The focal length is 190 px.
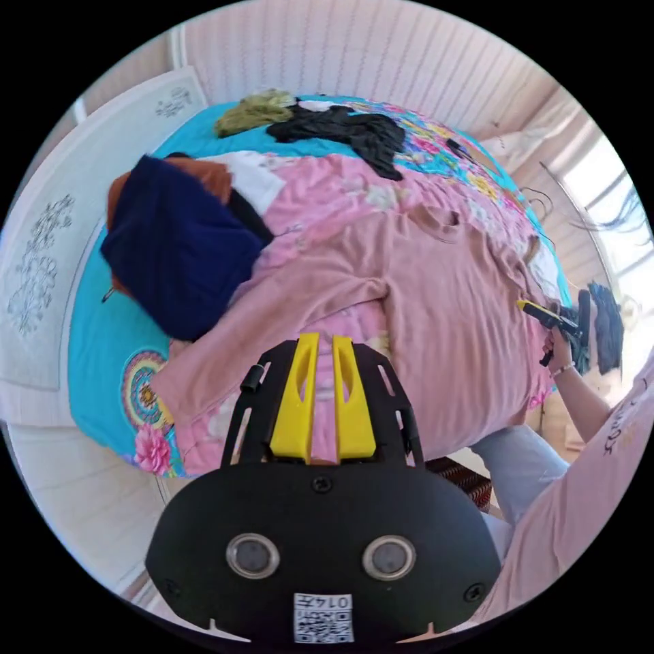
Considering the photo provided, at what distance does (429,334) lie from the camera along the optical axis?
1.250 ft

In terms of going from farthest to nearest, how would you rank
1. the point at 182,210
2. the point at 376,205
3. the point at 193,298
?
the point at 376,205 → the point at 193,298 → the point at 182,210

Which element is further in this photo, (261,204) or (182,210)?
(261,204)

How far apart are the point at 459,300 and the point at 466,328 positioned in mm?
72

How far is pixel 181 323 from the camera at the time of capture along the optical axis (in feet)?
0.891

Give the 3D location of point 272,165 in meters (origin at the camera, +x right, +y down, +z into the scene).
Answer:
(-0.170, -0.499, 0.426)

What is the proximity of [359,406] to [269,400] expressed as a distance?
0.038 metres

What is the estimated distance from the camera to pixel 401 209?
1.487ft

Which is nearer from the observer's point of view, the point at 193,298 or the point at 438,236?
the point at 193,298

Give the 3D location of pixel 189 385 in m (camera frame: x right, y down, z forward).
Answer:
(-0.262, 0.097, 0.296)

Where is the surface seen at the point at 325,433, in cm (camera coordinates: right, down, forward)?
(-0.7, 18.0, 31.8)

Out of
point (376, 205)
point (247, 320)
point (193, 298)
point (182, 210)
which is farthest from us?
point (376, 205)

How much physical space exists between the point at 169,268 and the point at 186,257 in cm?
3.3

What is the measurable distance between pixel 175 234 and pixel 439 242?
0.593 m

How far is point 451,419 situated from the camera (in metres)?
0.344

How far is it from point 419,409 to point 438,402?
0.052 meters

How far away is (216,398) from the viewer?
297 millimetres

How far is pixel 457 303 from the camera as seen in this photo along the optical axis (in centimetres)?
40.5

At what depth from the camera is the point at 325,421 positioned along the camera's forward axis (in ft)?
1.052

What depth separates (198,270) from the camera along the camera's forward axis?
0.803 feet

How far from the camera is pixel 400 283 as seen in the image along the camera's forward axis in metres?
0.400

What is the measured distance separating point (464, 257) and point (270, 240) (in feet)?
1.709

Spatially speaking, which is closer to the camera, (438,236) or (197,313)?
(197,313)
